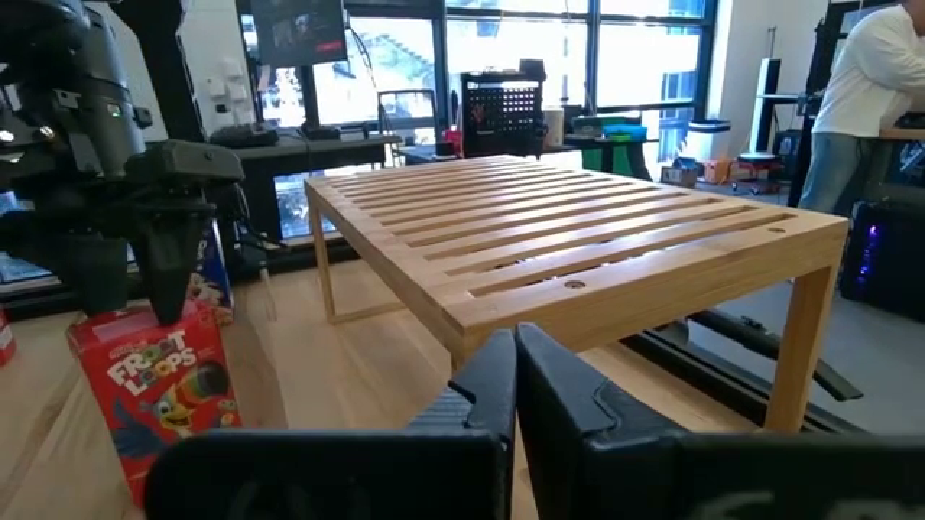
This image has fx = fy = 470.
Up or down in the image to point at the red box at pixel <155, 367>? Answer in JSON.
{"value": "down"}
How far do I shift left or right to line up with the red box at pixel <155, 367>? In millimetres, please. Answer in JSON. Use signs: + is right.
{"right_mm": -207}
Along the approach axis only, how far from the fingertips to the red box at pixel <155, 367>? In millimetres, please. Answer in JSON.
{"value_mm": 150}
